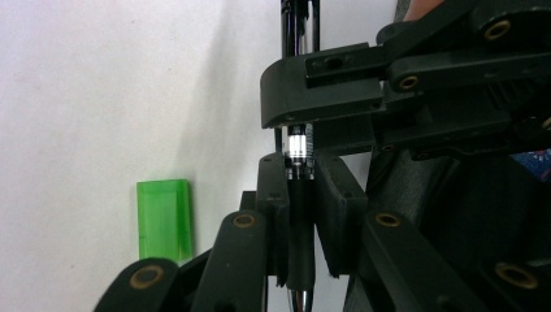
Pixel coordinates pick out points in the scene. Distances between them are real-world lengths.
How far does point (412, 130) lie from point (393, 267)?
77mm

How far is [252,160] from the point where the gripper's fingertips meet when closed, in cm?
5.1

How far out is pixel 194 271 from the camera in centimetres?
6.4

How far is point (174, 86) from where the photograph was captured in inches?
6.12

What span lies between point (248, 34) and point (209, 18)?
0.079 ft

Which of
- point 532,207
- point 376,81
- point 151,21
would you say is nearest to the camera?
point 376,81

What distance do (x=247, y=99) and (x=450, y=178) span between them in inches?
8.47

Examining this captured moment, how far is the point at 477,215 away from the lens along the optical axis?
241 mm

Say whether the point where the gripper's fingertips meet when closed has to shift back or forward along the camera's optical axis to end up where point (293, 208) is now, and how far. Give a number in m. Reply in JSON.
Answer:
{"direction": "back", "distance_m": 0.023}

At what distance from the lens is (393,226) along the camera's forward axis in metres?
0.063

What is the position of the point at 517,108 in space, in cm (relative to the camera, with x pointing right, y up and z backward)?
(9.1, 1.8, -10.4)

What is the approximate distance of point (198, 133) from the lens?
0.155 metres

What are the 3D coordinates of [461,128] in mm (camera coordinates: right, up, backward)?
(71, 10, -106)

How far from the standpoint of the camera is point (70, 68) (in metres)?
0.147

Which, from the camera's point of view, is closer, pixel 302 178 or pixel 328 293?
pixel 302 178

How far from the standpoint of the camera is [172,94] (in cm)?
15.5

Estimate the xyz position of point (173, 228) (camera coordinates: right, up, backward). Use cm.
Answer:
(-4.8, -3.4, -13.3)

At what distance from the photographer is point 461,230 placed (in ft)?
0.797

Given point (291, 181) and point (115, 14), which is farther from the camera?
point (115, 14)

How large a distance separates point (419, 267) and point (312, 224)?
0.042m

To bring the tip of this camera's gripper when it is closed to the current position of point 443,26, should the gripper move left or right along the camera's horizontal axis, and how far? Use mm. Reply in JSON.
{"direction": "right", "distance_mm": 27}

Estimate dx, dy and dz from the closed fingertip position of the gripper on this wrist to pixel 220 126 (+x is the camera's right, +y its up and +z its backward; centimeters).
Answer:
(-4.1, 2.3, -4.5)

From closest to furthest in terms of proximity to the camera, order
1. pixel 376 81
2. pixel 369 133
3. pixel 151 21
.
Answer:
pixel 376 81 < pixel 369 133 < pixel 151 21

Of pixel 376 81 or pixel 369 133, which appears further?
pixel 369 133

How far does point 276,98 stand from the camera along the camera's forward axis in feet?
0.252

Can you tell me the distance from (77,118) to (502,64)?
176mm
